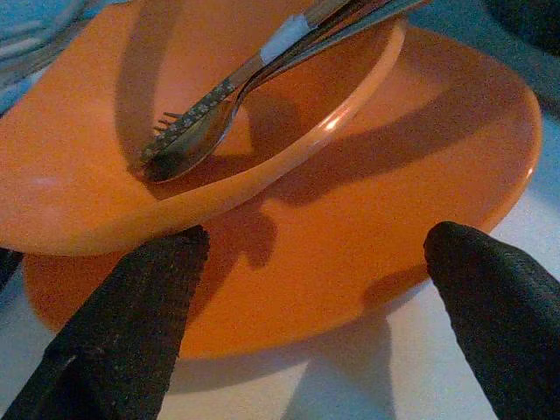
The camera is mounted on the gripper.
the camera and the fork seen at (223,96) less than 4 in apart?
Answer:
nope
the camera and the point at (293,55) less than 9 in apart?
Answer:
yep
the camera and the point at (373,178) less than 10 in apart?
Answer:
yep
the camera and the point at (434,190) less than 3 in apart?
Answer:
nope
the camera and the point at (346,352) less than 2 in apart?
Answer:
nope
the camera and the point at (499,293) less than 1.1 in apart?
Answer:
nope
